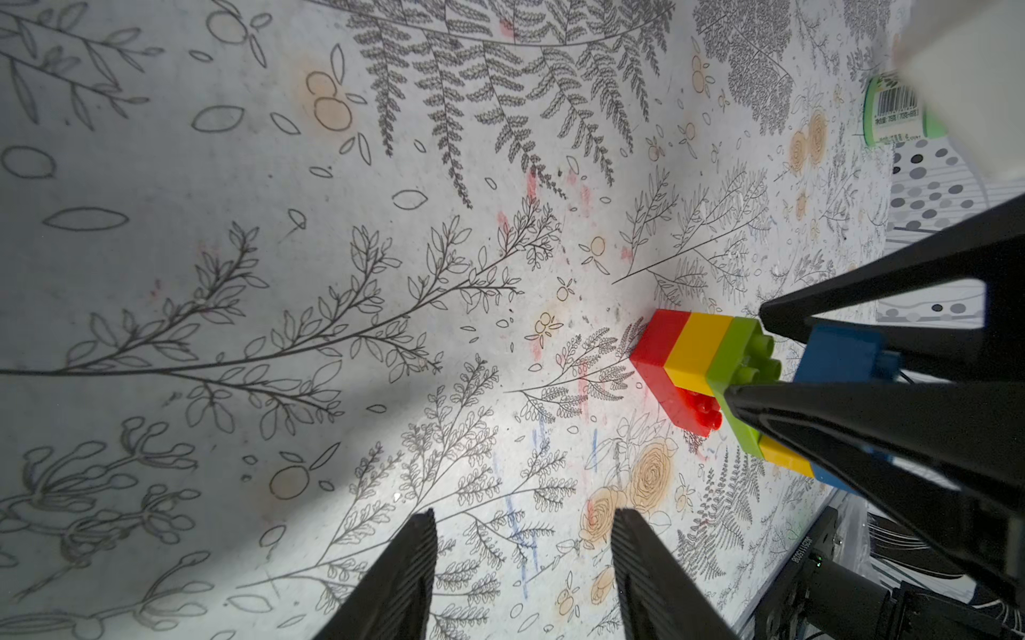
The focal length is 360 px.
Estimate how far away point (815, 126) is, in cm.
28.6
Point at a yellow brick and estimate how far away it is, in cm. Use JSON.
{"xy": [695, 348], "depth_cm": 16.0}
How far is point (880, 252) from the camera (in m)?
0.452
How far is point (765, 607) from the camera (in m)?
0.326
